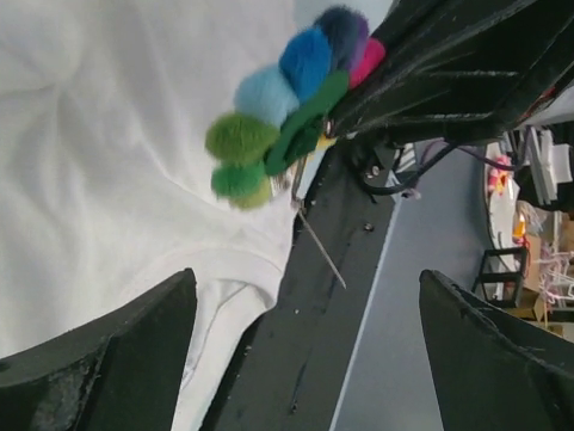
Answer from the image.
The spot at (291, 94) is further than the spot at (26, 410) by how much? Use a full sentence. -> The distance from the camera to the spot at (291, 94) exceeds that to the spot at (26, 410) by 6 centimetres.
So which is further, the spot at (368, 271) or the spot at (481, 424)? Use a full sentence. -> Of the spot at (368, 271) and the spot at (481, 424), the more remote from the camera is the spot at (368, 271).
Compute the depth of the spot at (34, 386) in camera coordinates. Use a full sentence. -> Looking through the camera, the spot at (34, 386) is about 7 centimetres away.
How far do you reckon the spot at (481, 424) is from the spot at (26, 410)? Use a full sentence. -> Measured point to point, the spot at (481, 424) and the spot at (26, 410) are 8 centimetres apart.
